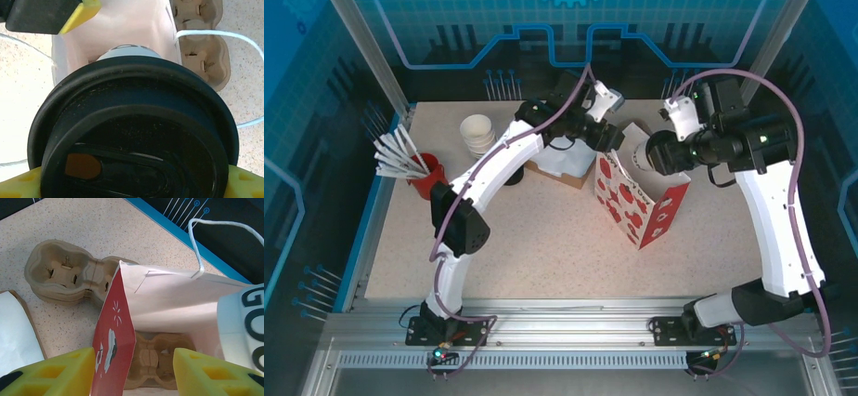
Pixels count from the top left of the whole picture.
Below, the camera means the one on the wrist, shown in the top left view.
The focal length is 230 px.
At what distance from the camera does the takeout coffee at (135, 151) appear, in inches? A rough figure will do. 3 in.
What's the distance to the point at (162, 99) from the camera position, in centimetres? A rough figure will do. 7 cm or so.
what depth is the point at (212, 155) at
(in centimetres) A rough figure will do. Around 8 cm.
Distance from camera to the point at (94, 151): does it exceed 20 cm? nope
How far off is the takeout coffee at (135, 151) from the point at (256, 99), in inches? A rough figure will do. That's roughly 18 in.
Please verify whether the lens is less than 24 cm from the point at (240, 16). nope
